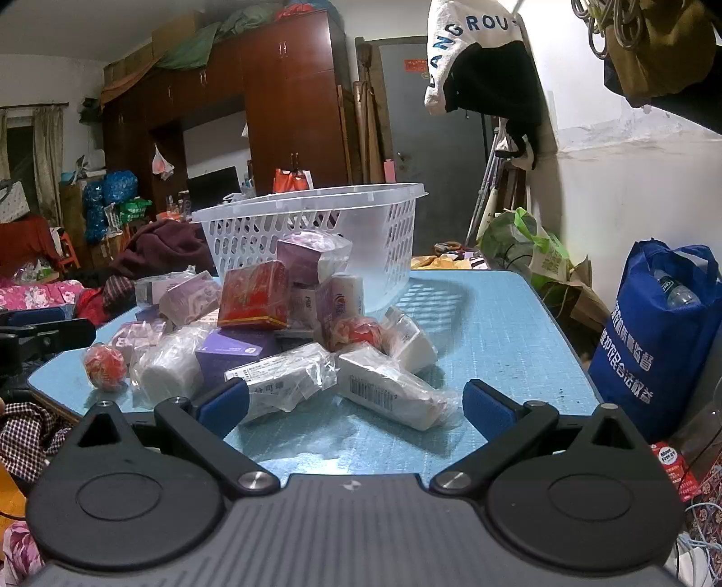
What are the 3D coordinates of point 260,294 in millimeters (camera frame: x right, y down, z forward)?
(-69, -5, 234)

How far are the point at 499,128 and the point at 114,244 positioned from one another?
10.168ft

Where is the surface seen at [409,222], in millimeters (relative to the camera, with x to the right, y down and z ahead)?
(63, -95, 395)

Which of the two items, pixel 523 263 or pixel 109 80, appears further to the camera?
pixel 109 80

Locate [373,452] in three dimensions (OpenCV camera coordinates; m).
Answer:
(0.009, 0.082, 0.171)

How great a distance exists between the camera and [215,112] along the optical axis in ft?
8.24

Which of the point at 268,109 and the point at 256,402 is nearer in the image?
the point at 256,402

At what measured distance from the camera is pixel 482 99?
1.02m

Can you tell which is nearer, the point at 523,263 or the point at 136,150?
the point at 523,263

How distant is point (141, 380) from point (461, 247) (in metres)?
1.73

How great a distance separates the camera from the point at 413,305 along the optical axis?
0.36 metres

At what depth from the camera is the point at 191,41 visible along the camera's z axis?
203.7cm

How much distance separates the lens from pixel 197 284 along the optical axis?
12.78 inches

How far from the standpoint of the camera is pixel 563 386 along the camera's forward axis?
197 millimetres

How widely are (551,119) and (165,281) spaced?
128.6 cm

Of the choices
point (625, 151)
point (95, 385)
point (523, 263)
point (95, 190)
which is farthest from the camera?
point (95, 190)

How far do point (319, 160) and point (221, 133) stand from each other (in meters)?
1.26

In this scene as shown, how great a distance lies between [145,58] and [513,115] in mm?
3344

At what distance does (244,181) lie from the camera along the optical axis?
2876 mm

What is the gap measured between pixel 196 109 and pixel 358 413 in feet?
10.09

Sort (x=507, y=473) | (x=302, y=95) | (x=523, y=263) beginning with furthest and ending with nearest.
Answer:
(x=302, y=95)
(x=523, y=263)
(x=507, y=473)

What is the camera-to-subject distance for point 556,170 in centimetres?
100.2

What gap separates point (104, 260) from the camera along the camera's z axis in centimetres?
253.3
